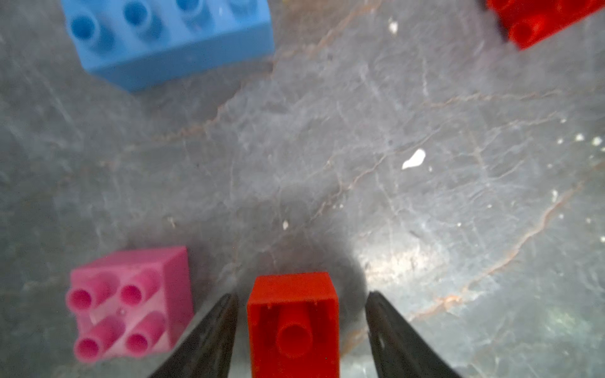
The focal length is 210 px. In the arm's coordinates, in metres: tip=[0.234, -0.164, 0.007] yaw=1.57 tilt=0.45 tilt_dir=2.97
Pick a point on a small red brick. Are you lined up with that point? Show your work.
Small red brick: pixel (293, 323)
Going straight down, the gripper lands at: (301, 310)
Gap right in the picture ≈ -0.004 m
Gap up in the picture ≈ 0.007 m (measured parallel to the ground, though from here the point appears below the landing spot)
Picture right, in the arm's axes = (cos(yaw), sin(yaw)) = (cos(1.57), sin(1.57)) = (0.001, 1.000)
Picture up, in the arm's axes = (-sin(yaw), cos(yaw)) = (-1.000, 0.001)
Move = gap right × picture right + gap up × picture up = -0.004 × (0.001, 1.000) + 0.007 × (-1.000, 0.001) = (-0.007, -0.004) m
Target = tip + move = (0.234, -0.164) + (-0.007, -0.004) = (0.227, -0.168) m
Distance to move = √((-0.007)² + (-0.004)²) = 0.008 m
Lined up (within 0.02 m)? 0.008 < 0.02, so yes
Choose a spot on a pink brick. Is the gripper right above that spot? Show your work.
Pink brick: pixel (130, 304)
Going straight down, the gripper lands at: (301, 310)
Gap right in the picture ≈ -0.058 m
Gap up in the picture ≈ 0.015 m
Picture right, in the arm's axes = (cos(yaw), sin(yaw)) = (cos(1.57), sin(1.57)) = (0.001, 1.000)
Picture up, in the arm's axes = (-sin(yaw), cos(yaw)) = (-1.000, 0.001)
Move = gap right × picture right + gap up × picture up = -0.058 × (0.001, 1.000) + 0.015 × (-1.000, 0.001) = (-0.015, -0.058) m
Target = tip + move = (0.234, -0.164) + (-0.015, -0.058) = (0.219, -0.222) m
Distance to move = √((-0.015)² + (-0.058)²) = 0.060 m
Lined up (within 0.02 m)? 0.060 ≥ 0.02, so no
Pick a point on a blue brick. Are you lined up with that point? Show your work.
Blue brick: pixel (170, 42)
Going straight down, the gripper lands at: (301, 310)
Gap right in the picture ≈ -0.044 m
Gap up in the picture ≈ 0.096 m
Picture right, in the arm's axes = (cos(yaw), sin(yaw)) = (cos(1.57), sin(1.57)) = (0.001, 1.000)
Picture up, in the arm's axes = (-sin(yaw), cos(yaw)) = (-1.000, 0.001)
Move = gap right × picture right + gap up × picture up = -0.044 × (0.001, 1.000) + 0.096 × (-1.000, 0.001) = (-0.096, -0.044) m
Target = tip + move = (0.234, -0.164) + (-0.096, -0.044) = (0.138, -0.208) m
Distance to move = √((-0.096)² + (-0.044)²) = 0.106 m
Lined up (within 0.02 m)? 0.106 ≥ 0.02, so no
